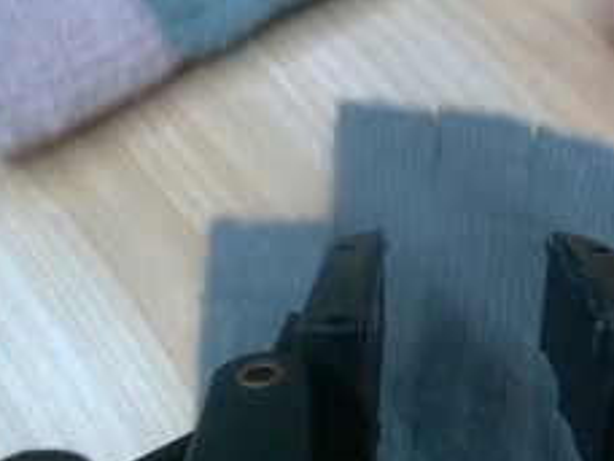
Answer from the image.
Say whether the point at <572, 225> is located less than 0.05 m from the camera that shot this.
no
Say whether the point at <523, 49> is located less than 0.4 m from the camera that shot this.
yes
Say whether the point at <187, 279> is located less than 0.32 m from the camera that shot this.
yes
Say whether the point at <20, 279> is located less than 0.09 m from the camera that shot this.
no
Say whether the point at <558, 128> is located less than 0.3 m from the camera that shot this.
yes
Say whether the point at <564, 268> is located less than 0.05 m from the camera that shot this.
no
